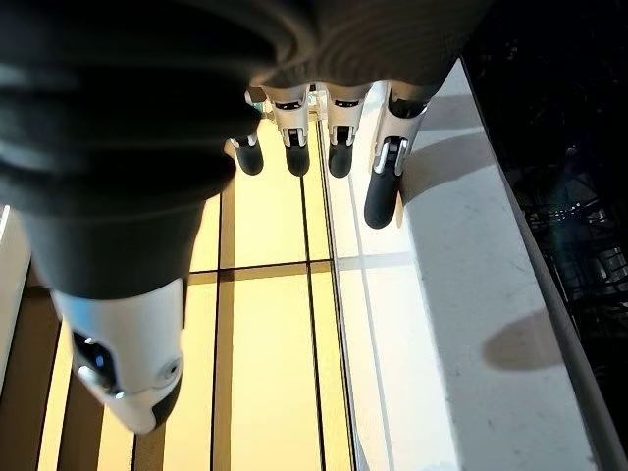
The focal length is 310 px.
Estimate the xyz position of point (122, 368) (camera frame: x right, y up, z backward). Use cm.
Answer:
(-4.2, -2.8, -7.4)

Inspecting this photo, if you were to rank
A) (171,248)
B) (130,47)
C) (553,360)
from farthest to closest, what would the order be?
1. (553,360)
2. (171,248)
3. (130,47)

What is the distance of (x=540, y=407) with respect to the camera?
8.6cm

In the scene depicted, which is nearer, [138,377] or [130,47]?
[130,47]

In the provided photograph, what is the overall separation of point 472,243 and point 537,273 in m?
0.024

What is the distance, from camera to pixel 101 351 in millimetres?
72

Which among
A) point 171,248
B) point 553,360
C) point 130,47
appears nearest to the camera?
point 130,47

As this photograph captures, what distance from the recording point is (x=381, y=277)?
149mm

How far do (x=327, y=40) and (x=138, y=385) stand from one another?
9.1 centimetres

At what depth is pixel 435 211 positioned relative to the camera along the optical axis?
0.357ft

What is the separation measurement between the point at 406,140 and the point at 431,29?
0.042m

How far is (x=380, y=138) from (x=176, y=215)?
7.6cm

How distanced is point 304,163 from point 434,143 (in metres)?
0.067

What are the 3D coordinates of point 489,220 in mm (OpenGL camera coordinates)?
(68, 11, -111)

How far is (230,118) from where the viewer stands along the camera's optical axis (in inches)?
2.32

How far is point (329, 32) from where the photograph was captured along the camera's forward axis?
0.061 m

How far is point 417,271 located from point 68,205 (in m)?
0.095

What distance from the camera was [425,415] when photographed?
0.105 meters

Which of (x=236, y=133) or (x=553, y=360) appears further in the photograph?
(x=553, y=360)

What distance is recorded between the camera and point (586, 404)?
8.8 cm

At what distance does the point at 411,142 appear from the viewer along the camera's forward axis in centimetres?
10.5

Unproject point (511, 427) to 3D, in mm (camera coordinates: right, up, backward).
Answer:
(58, -49, -85)

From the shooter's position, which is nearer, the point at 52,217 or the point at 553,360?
the point at 52,217
